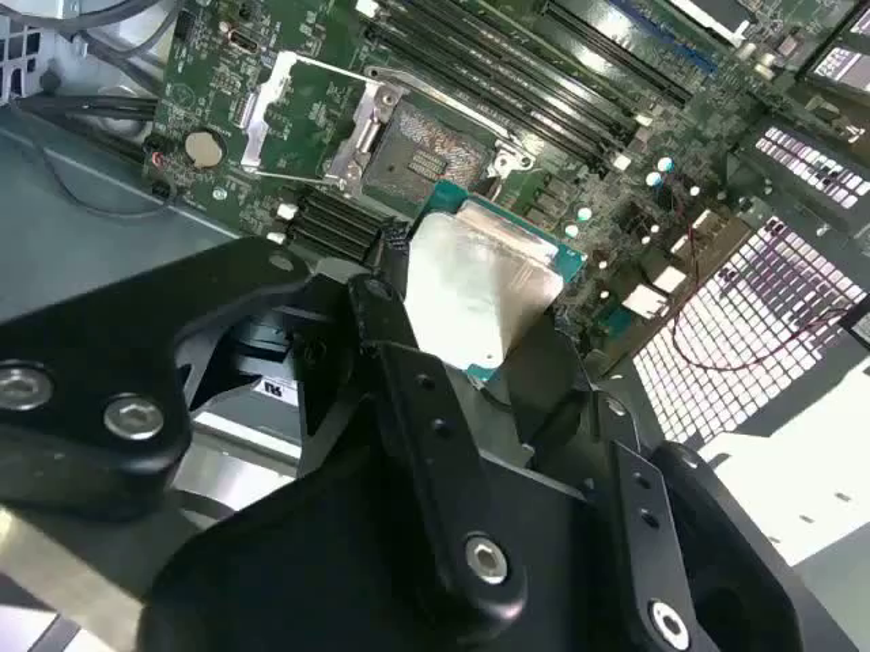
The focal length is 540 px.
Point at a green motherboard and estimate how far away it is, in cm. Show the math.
Position in the image: (313, 122)
Edge pixels: (147, 173), (726, 173)
Size in the image = 726 - 147 = 579 px
Actual size: about 33.0 cm
Depth = focal length * actual size / size in the image = 540 * 33.0 / 579 = 30.8 cm
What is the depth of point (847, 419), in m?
0.404
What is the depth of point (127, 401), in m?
0.061
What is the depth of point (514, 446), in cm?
31.4
